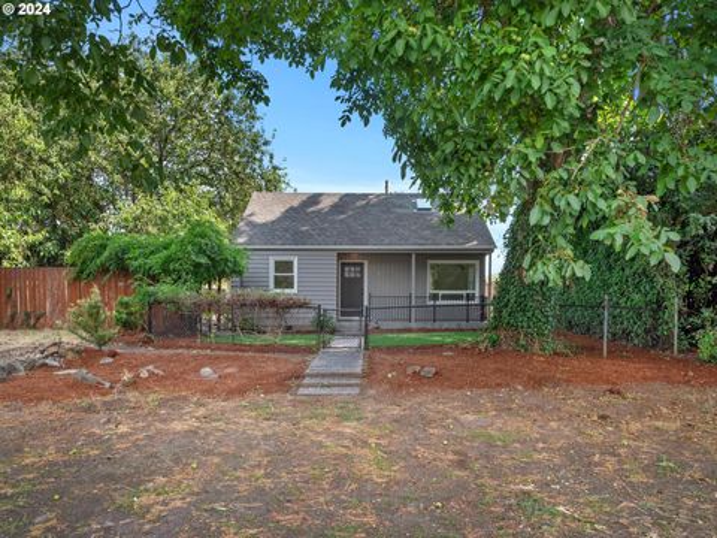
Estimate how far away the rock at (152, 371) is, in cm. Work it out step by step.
Edge pixels: (137, 375), (164, 372)
True size: about 42.2 cm
Size in pixels = sqrt((164 - 137)^2 + (375 - 372)^2) = 27 px
Focal length: about 500 px
Depth = focal length * true size / size in pixels = 500 * 42.2 / 27 = 781.5 cm
